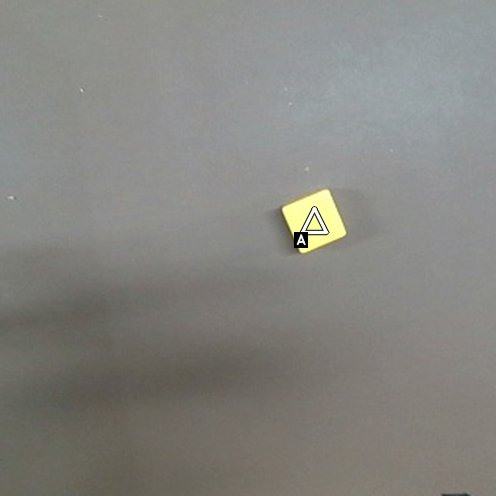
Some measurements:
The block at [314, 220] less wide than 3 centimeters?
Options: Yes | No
No

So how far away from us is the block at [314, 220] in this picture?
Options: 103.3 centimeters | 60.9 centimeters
60.9 centimeters

